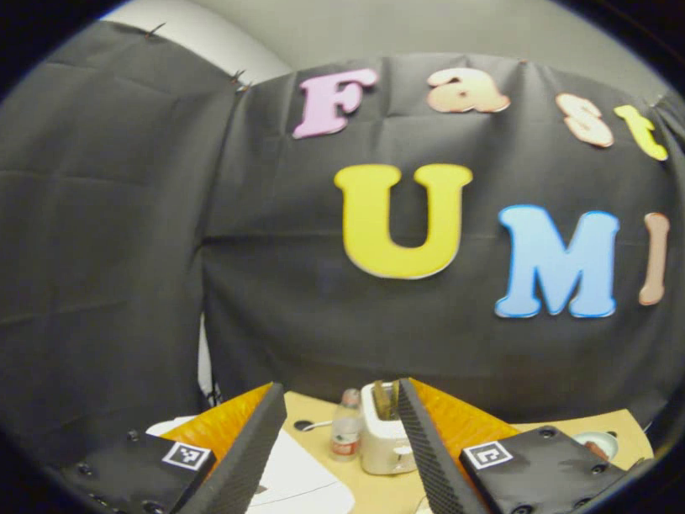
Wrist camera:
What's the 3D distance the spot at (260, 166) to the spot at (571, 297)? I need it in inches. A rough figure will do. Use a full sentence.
Taking depth into account, the spot at (260, 166) and the spot at (571, 297) are 41in apart.
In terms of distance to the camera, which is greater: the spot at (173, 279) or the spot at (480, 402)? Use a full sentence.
Of the two, the spot at (173, 279) and the spot at (480, 402), the farther is the spot at (173, 279).
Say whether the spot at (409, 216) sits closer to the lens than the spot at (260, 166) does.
yep
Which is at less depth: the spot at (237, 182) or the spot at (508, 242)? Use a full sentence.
Of the spot at (237, 182) and the spot at (508, 242), nearest the camera position is the spot at (508, 242).
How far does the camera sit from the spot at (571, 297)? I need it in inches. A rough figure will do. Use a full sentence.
The distance between the lens and the spot at (571, 297) is 20in.
